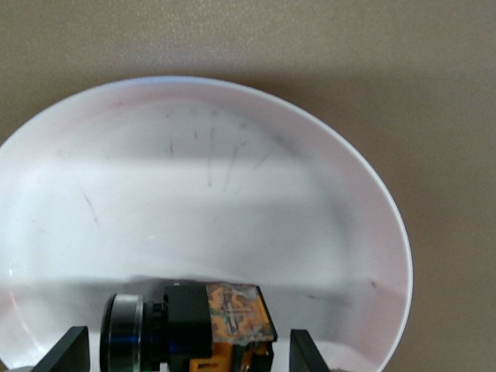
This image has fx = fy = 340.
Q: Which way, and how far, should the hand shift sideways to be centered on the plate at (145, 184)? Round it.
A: left 2 centimetres
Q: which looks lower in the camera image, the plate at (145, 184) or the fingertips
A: the fingertips
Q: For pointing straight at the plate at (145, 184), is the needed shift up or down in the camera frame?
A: up
